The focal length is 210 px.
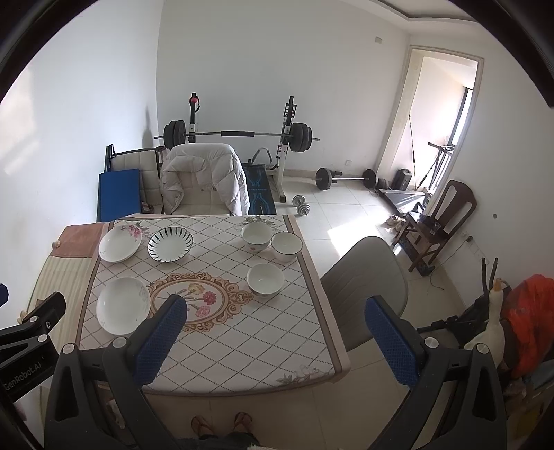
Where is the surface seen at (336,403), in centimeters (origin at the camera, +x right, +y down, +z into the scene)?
(35.5, 98.1, 92.1)

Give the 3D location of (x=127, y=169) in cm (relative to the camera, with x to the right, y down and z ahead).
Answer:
(-98.6, -44.2, 113.0)

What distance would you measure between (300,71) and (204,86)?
1.084 metres

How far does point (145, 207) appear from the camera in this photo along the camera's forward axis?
1287 mm

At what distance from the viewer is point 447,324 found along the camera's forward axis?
121.8 cm

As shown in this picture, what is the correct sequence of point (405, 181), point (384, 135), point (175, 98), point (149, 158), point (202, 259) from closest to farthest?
point (202, 259) → point (149, 158) → point (175, 98) → point (384, 135) → point (405, 181)

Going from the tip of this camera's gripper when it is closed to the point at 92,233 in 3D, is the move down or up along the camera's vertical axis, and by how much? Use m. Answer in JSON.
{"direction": "up", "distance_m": 0.046}

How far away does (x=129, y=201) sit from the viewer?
1.144 m

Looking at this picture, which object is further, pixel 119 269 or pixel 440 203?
pixel 440 203

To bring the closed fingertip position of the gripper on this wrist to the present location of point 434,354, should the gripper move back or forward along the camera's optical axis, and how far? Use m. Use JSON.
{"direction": "back", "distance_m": 0.069}

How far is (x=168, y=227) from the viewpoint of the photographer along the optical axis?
821 mm

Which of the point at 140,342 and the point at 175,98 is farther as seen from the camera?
the point at 175,98

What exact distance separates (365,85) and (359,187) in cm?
148.1

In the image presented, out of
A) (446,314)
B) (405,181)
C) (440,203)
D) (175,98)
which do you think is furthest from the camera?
(405,181)

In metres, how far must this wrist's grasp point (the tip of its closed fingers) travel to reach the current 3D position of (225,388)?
0.484

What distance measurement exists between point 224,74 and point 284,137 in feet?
3.299

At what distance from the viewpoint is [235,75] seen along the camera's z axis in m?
1.807

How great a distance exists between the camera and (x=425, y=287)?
1657mm

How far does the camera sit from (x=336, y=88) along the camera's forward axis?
2036mm

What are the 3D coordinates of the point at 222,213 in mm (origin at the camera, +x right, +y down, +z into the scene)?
(-355, -151, 1399)

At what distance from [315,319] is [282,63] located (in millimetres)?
2439

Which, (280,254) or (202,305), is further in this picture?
(280,254)

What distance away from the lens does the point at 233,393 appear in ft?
1.415

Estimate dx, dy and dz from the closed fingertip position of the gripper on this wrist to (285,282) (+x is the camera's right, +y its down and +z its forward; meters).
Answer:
(0.034, 0.122, 0.579)

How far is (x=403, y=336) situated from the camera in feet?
0.252

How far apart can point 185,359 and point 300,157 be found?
263.1 cm

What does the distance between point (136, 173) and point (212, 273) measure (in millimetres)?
1012
